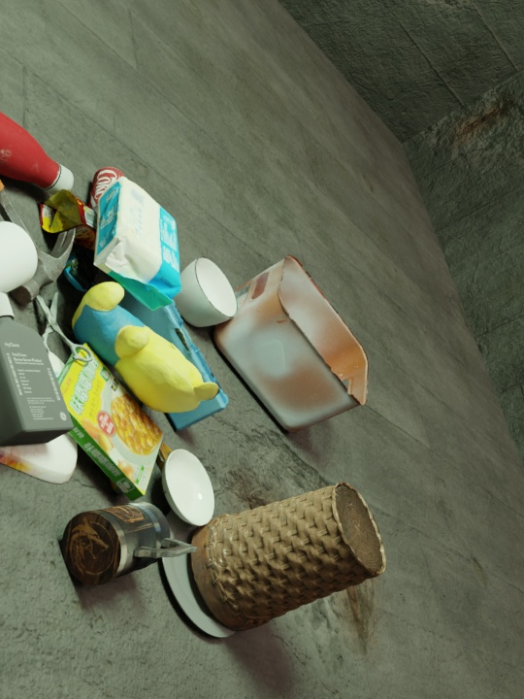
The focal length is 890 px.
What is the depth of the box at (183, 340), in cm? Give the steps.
Edges: (129, 293), (193, 425)
True span ≈ 21.6 cm
Span in the image = √((193 − 129)² + (425 − 293)²) = 147 px
Distance = focal length × true span ÷ span in the image = 890 × 21.6 ÷ 147 = 130.8 cm
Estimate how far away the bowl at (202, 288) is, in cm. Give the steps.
Edges: (204, 257), (204, 327)
True span ≈ 11.7 cm
Span in the image = 327 − 257 = 70 px
Distance = focal length × true span ÷ span in the image = 890 × 11.7 ÷ 70 = 148.8 cm
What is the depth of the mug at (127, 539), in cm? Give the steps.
Edges: (63, 560), (168, 523)
True span ≈ 12.5 cm
Span in the image = √((168 − 63)² + (560 − 523)²) = 111 px
Distance = focal length × true span ÷ span in the image = 890 × 12.5 ÷ 111 = 100.2 cm
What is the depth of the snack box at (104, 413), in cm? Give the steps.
Edges: (62, 371), (152, 474)
True span ≈ 17.3 cm
Span in the image = √((152 − 62)² + (474 − 371)²) = 137 px
Distance = focal length × true span ÷ span in the image = 890 × 17.3 ÷ 137 = 112.4 cm
